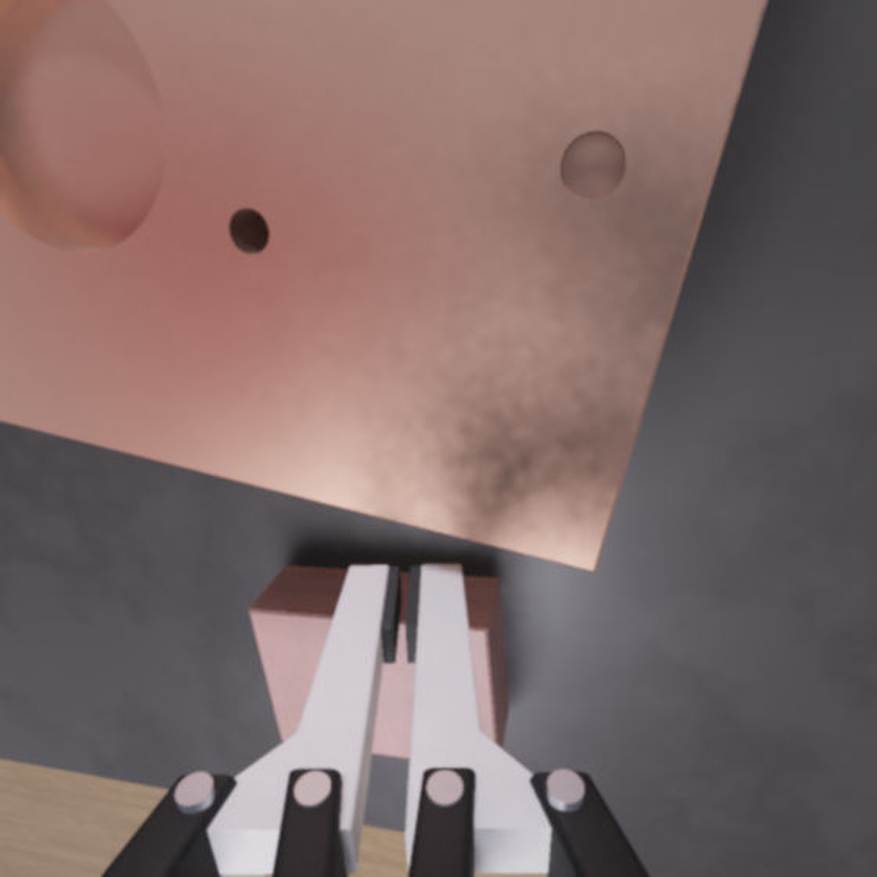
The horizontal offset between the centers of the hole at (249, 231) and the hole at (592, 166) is 5.2 centimeters.
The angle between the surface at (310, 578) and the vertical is 0 degrees.
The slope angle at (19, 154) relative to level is 0 degrees.
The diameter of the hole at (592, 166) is 0.8 centimeters.
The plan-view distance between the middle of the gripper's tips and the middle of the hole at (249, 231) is 7.2 centimeters.
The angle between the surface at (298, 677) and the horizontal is 0 degrees.
